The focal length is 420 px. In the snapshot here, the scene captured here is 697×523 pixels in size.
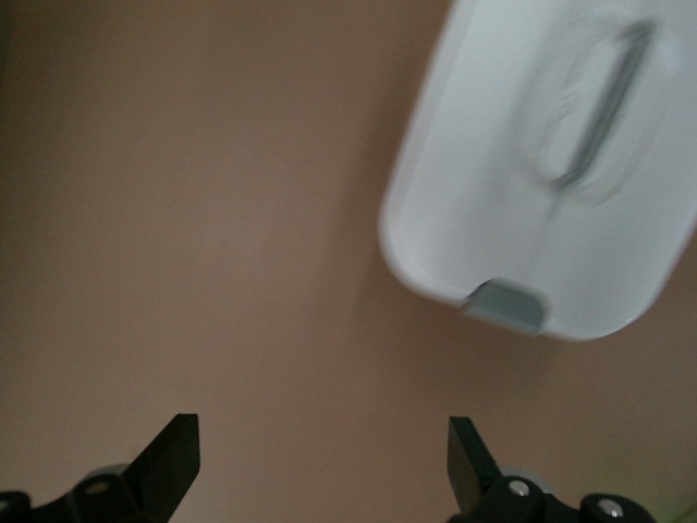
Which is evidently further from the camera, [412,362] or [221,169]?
[412,362]

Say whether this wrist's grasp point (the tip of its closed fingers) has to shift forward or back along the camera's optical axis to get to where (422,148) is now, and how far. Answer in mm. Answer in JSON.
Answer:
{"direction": "forward", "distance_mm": 136}

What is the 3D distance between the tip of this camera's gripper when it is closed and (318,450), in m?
0.39

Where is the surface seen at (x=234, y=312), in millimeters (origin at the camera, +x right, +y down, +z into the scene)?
(-130, 51, 467)

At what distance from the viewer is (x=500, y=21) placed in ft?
0.93

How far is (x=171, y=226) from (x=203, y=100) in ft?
0.43

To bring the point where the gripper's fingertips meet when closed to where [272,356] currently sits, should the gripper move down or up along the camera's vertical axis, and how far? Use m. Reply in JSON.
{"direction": "down", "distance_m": 0.041}

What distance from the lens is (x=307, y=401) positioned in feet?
1.64

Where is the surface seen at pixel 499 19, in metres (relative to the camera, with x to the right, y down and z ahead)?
(0.100, -0.168, 0.284)

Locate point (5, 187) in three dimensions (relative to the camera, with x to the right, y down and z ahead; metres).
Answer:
(-0.348, -0.079, 0.421)

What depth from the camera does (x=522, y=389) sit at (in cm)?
51.1

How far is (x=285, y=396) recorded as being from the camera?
0.50 metres

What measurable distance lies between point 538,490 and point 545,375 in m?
0.45

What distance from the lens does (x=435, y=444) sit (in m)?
0.52

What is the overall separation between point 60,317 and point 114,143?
201mm

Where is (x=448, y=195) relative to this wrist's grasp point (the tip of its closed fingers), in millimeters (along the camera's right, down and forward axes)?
(81, -114, 147)

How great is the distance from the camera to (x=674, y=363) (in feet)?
1.69

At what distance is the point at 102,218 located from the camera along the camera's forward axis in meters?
0.43

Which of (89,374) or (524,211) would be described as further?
(89,374)

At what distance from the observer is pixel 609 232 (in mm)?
327

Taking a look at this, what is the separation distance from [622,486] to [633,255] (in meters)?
0.40

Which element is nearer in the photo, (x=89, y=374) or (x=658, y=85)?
(x=658, y=85)

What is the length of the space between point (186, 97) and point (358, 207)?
20.1 cm

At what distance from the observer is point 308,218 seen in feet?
1.47

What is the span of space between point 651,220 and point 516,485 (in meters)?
0.31

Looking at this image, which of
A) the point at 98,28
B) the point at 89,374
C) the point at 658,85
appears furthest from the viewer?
the point at 89,374

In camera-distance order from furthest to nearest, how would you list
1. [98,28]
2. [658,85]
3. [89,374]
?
[89,374]
[98,28]
[658,85]
